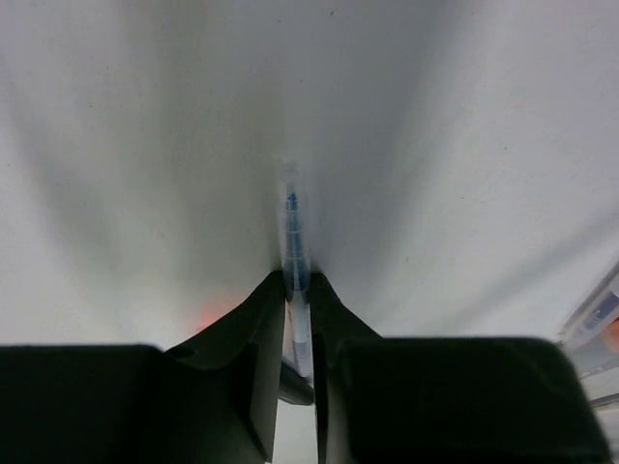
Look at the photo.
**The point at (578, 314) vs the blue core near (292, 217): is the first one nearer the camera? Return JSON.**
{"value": false}

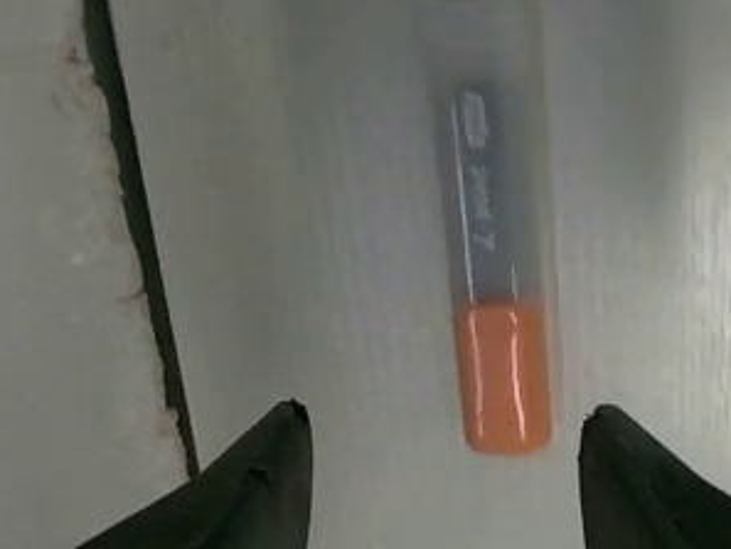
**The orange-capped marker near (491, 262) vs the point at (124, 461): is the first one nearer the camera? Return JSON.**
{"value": true}

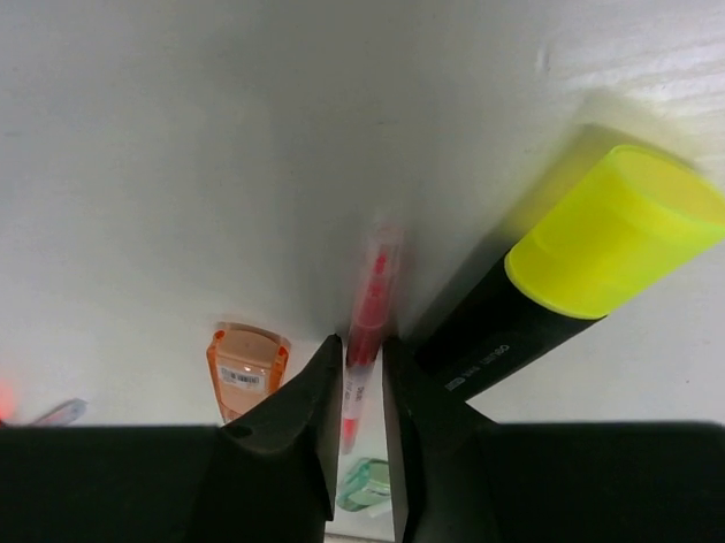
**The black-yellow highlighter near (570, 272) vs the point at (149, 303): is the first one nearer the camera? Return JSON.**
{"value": true}

